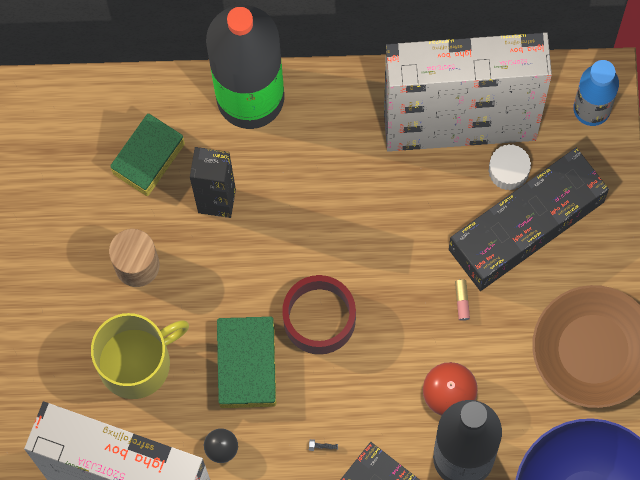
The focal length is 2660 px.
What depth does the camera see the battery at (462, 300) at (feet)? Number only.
10.9
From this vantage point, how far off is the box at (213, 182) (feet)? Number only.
10.6
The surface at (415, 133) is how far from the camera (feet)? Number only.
10.9
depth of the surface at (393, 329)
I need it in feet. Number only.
11.0
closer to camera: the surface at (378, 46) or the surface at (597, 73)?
surface at (597, 73)
